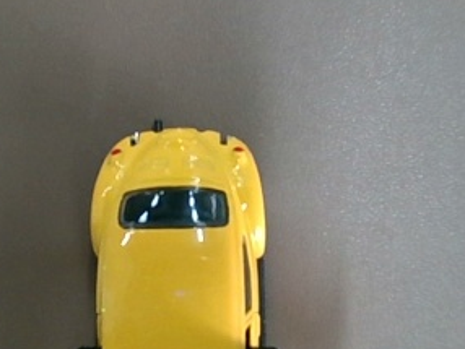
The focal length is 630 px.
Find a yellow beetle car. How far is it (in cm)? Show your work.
Position in the image: (179, 234)
Opposite edges: (98, 323), (260, 323)
Size in pixels = 260 - 98 = 162 px
Actual size ≈ 4.0 cm
Depth = focal length * actual size / size in pixels = 630 * 4.0 / 162 = 15.6 cm
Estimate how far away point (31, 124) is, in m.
0.183
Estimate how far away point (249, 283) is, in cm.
15.6
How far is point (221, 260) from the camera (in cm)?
14.6
